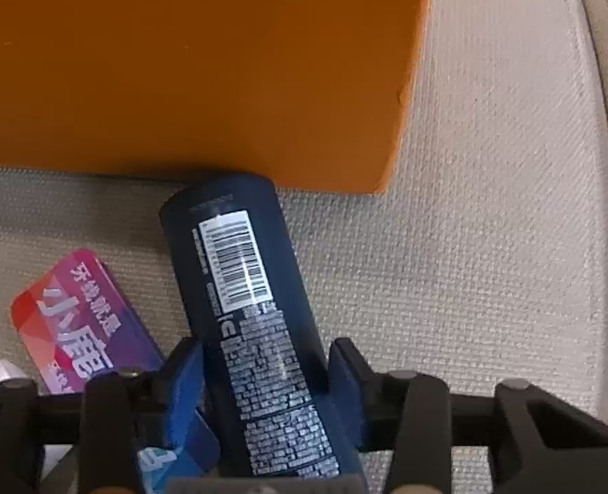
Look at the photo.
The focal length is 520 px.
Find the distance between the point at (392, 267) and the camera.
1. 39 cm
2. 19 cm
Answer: 2
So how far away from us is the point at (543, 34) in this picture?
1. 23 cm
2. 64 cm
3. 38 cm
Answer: 1
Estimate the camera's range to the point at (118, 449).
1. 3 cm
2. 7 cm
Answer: 2
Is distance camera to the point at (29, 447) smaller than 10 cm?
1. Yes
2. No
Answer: 1
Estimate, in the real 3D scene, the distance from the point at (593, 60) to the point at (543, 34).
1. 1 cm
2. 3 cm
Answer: 2
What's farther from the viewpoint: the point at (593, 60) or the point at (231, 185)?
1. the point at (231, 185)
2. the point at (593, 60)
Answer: 2
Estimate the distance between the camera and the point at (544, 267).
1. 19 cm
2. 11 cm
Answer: 1
